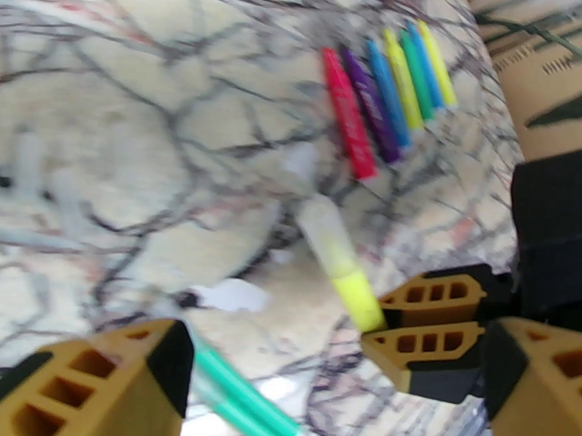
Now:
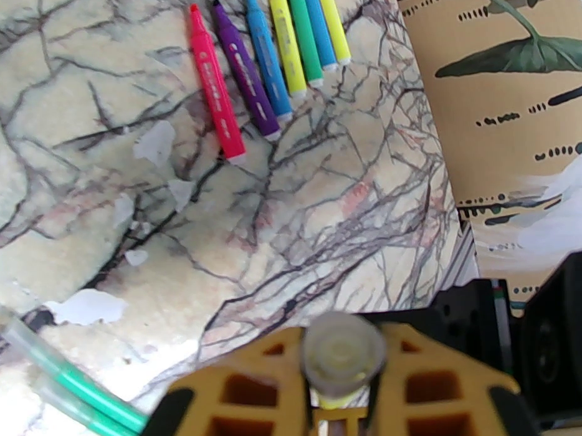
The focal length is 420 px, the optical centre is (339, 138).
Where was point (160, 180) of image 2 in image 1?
[304, 192]
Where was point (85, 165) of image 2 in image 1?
[243, 171]
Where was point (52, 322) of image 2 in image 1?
[198, 305]
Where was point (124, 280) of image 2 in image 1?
[269, 275]
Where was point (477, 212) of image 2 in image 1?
hidden
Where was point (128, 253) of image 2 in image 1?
[274, 252]
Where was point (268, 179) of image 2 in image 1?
[392, 203]
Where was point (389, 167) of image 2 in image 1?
[489, 205]
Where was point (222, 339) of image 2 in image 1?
[348, 341]
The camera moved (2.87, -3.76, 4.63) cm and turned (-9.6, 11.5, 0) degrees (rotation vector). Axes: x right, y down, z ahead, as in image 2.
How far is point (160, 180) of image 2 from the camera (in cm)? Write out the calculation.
Same point in image 1: (304, 192)
Lens distortion: too large to triangulate
Depth by eye ≈ 24.9 cm
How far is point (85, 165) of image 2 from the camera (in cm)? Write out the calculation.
Same point in image 1: (243, 171)
Lens distortion: too large to triangulate
Depth by eye ≈ 20.4 cm
